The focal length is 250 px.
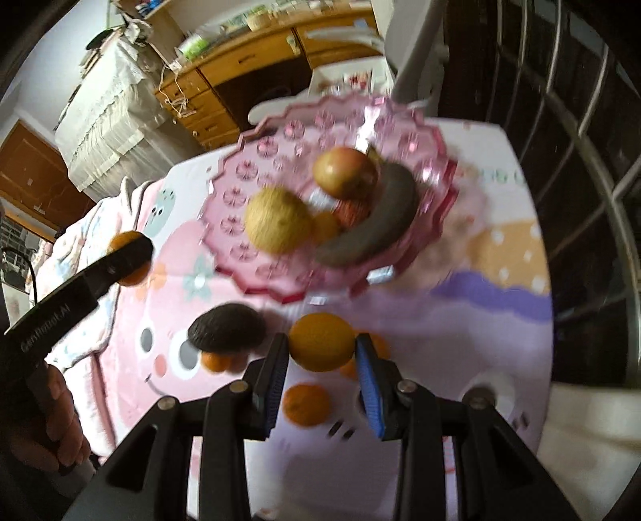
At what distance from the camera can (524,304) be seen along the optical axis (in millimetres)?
185

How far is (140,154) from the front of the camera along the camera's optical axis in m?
1.10

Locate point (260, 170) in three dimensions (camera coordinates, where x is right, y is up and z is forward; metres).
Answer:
(-0.081, 0.139, 0.294)

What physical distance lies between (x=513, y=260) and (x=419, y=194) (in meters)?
0.13

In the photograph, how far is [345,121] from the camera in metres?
0.27

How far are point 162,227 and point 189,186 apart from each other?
93mm

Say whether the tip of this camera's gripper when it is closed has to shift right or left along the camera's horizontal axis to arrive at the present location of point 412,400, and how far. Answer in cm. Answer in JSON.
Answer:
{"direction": "right", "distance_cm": 2.9}

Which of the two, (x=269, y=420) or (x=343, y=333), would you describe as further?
(x=343, y=333)

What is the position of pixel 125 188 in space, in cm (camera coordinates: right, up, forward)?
(-81.4, 36.0, 72.1)

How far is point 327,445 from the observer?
202mm

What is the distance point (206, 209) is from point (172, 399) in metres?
0.24

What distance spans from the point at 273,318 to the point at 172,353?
17.4 centimetres

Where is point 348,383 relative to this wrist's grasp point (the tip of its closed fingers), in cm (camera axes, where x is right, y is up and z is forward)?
(2.4, -6.7, 8.8)

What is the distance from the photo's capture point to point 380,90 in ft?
1.89

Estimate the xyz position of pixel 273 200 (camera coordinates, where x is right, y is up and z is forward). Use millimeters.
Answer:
(-43, 67, 210)

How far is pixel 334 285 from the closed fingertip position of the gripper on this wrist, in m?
0.06

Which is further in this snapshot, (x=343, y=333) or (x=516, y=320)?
(x=516, y=320)

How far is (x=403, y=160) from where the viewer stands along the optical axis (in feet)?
0.79

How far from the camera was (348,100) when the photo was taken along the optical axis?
0.25 meters

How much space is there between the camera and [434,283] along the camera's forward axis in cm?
22.3

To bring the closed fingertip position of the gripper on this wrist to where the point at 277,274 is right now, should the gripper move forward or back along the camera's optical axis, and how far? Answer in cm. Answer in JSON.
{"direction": "forward", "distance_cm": 8.9}

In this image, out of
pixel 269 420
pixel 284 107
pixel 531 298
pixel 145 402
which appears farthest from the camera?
pixel 284 107

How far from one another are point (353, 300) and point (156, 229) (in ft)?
1.29

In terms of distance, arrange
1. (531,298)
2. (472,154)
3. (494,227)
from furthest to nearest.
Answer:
1. (472,154)
2. (494,227)
3. (531,298)

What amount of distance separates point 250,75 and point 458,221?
5.035 feet

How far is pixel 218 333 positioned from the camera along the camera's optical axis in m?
0.21
